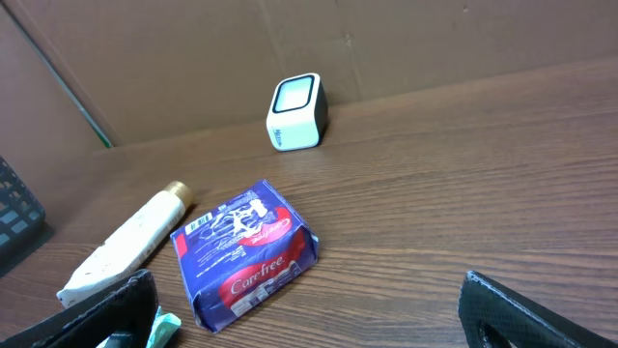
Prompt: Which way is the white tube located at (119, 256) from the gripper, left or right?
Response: Left.

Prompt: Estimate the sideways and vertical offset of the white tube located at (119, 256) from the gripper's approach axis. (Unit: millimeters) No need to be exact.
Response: It's 232 millimetres to the left and 182 millimetres down.

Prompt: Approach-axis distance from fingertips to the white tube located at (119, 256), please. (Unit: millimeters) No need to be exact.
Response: 232 millimetres or so.

